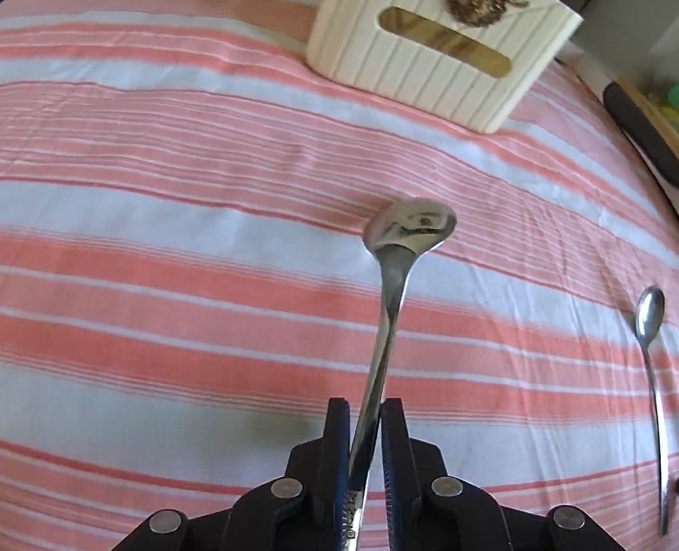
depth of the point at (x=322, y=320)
approximately 0.15 m
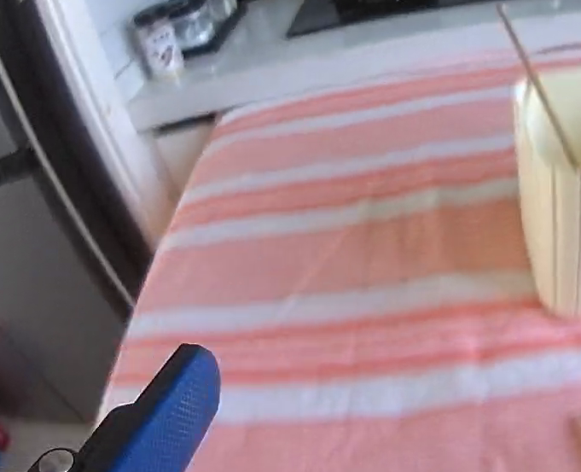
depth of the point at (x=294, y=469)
approximately 0.30 m
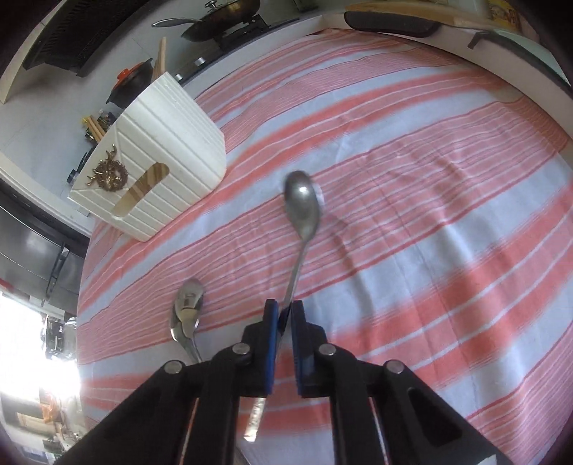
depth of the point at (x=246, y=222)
approximately 0.17 m
